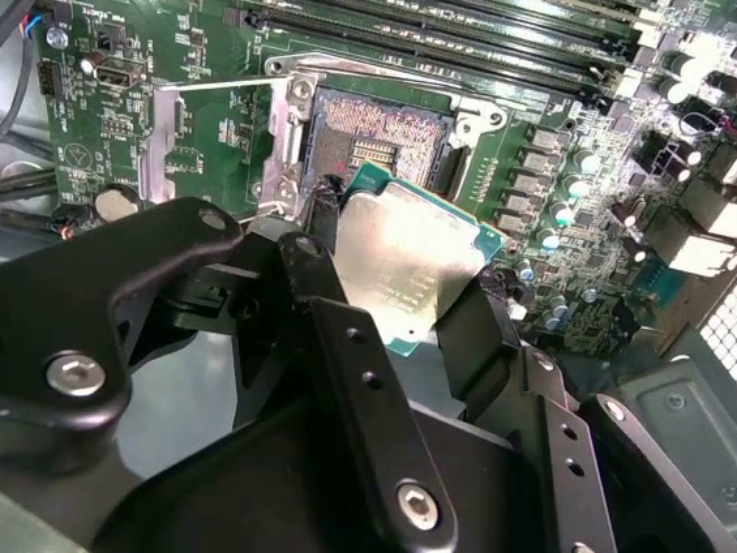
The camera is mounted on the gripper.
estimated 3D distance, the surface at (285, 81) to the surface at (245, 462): 171 mm.
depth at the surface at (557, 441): 89 mm.
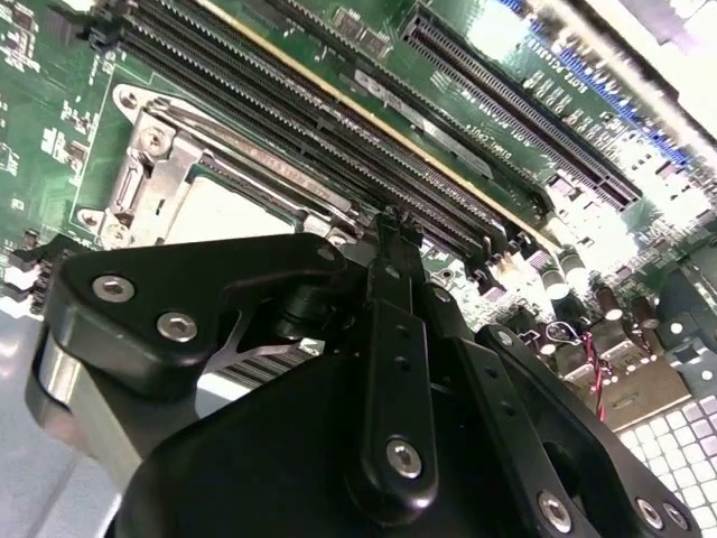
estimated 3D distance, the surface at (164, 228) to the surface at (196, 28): 71 mm.
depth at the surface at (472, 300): 183 mm.
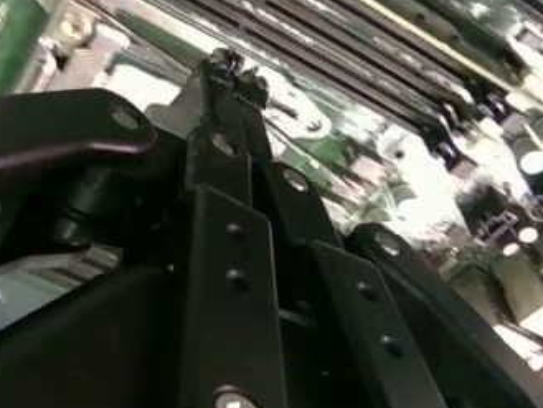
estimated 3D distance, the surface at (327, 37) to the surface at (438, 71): 35 mm.
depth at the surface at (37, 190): 96 mm.
